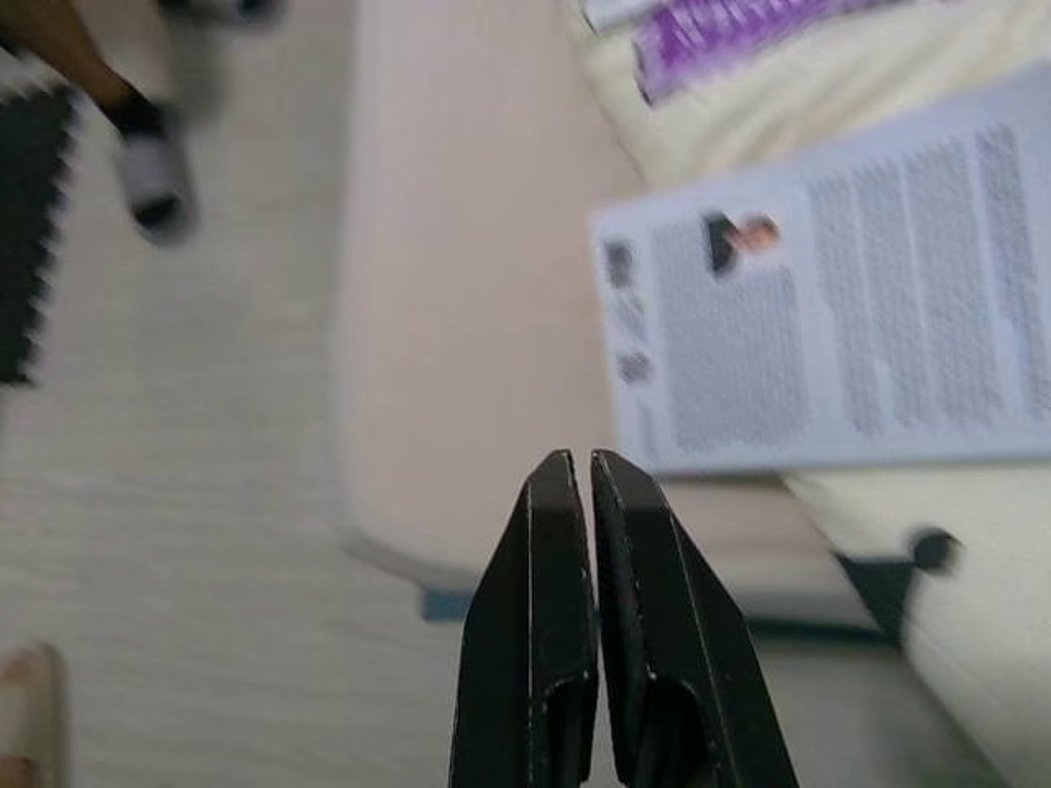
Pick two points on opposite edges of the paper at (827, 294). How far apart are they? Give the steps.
Actual size ≈ 14.3 cm
Edges: (821, 147), (835, 463)
Size in pixels = √((835 - 821)² + (463 - 147)²) = 316 px
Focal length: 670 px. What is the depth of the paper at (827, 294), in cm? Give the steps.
Distance from the camera = focal length · actual size / size in pixels = 670 · 14.3 / 316 = 30.3 cm
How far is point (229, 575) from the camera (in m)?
0.879
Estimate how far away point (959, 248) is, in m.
0.268
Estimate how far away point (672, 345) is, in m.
0.347
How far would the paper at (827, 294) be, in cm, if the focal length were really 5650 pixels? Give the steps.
Distance from the camera = focal length · actual size / size in pixels = 5650 · 14.3 / 316 = 255.7 cm
